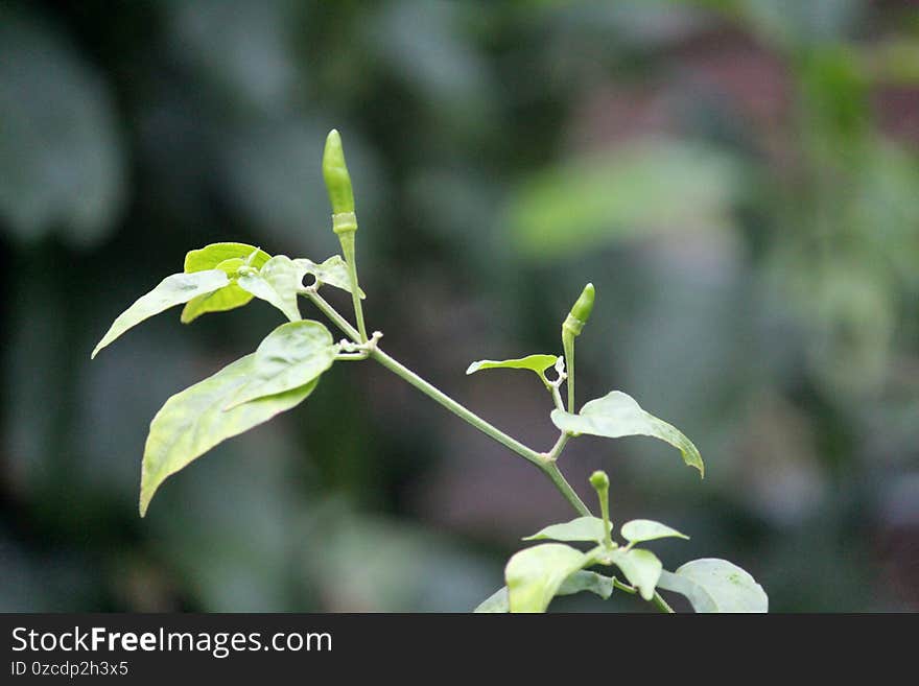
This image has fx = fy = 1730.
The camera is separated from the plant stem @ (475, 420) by 362 mm.
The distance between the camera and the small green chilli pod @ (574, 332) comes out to 377 mm.
